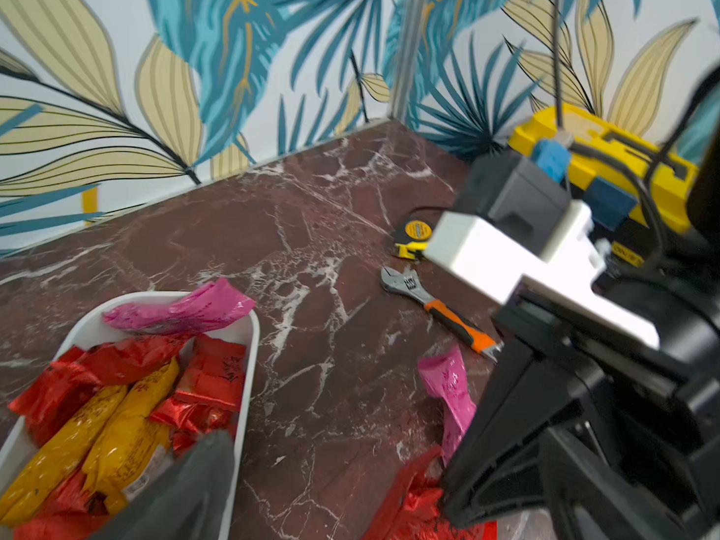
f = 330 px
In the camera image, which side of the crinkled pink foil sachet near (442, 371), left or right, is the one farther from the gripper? right
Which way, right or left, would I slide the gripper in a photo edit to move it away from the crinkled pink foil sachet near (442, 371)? left
